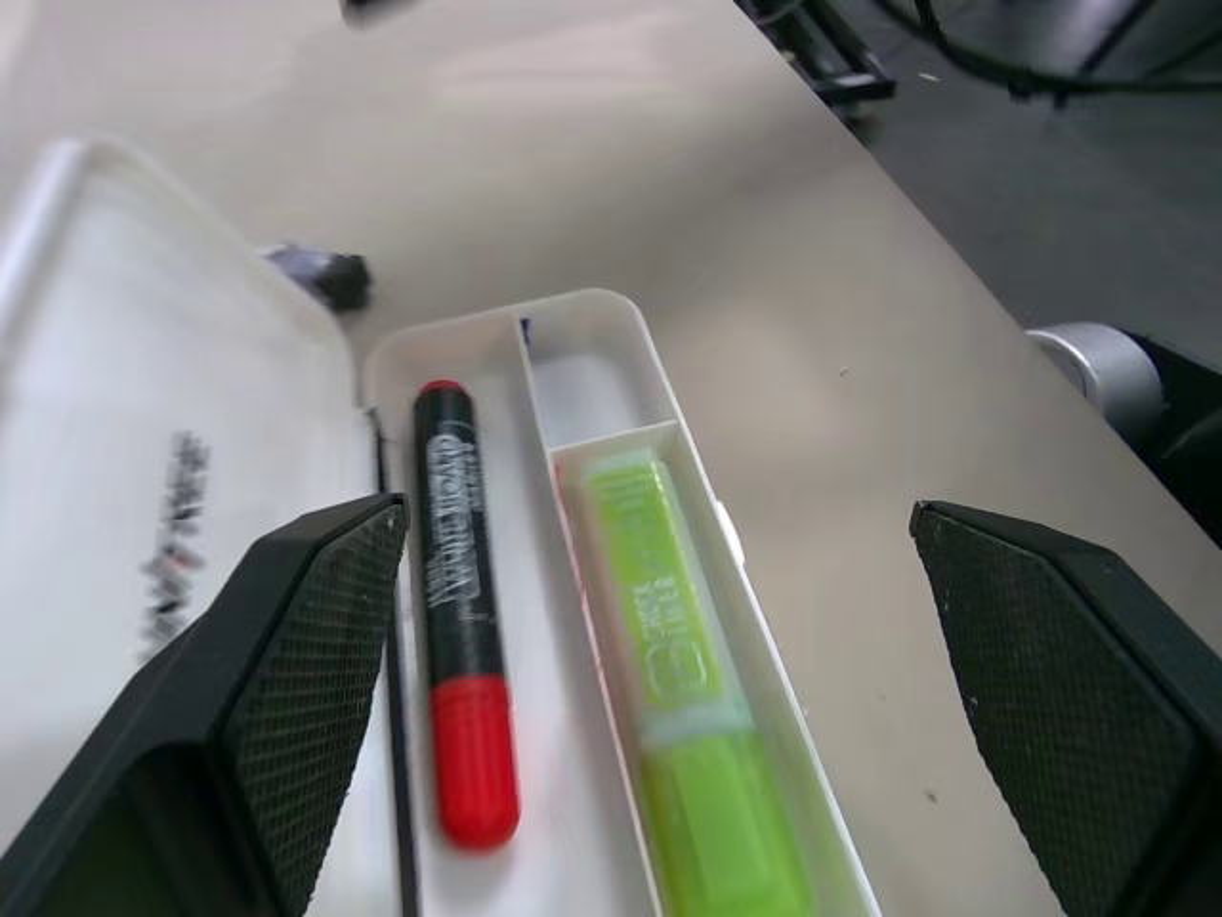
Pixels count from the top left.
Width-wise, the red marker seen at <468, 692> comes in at 1.5 cm.
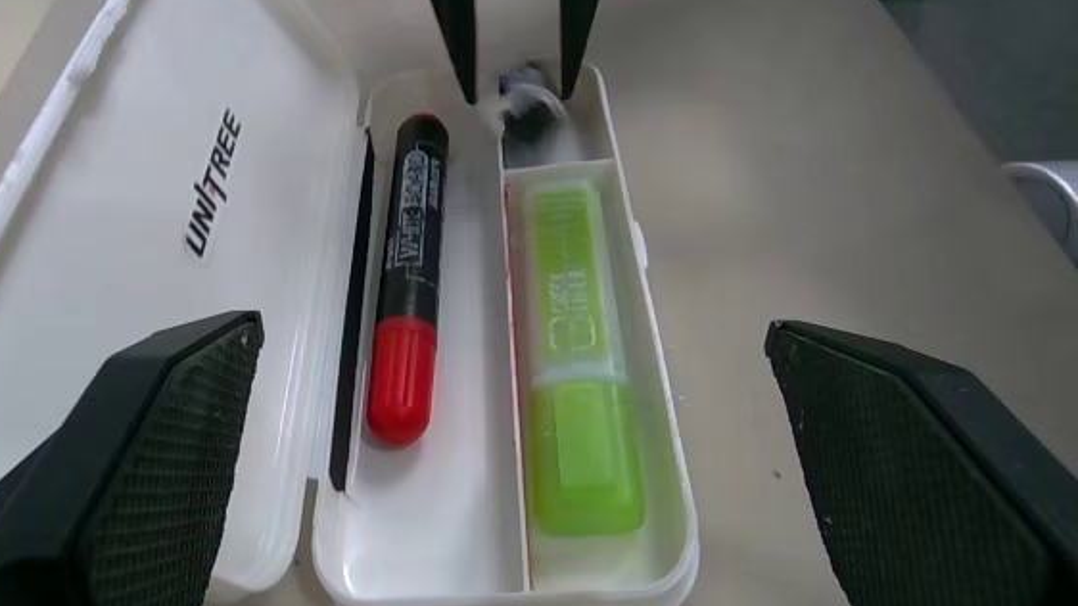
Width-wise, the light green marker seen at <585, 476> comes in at 2.4 cm.
